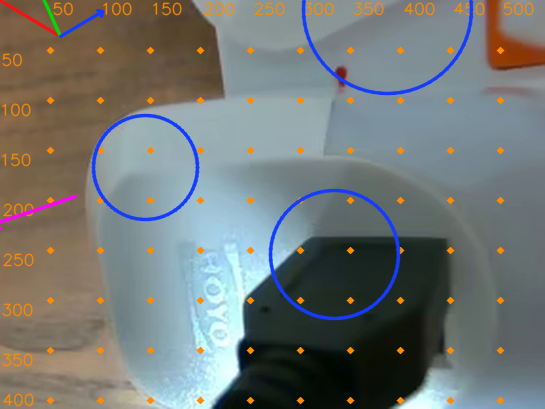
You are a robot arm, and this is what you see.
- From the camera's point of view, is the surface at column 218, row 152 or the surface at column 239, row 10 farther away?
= surface at column 239, row 10
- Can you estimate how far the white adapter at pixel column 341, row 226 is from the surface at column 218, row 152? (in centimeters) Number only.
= 1.8
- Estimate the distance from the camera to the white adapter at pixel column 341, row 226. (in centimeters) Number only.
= 7.4
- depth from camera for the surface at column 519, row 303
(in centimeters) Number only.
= 7.2
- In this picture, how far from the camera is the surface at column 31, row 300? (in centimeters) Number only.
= 16.7
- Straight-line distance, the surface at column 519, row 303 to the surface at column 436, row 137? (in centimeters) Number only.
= 2.1
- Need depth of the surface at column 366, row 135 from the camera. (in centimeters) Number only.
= 7.4
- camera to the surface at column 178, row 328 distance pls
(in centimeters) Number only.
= 8.7
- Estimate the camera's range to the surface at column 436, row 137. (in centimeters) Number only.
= 7.4
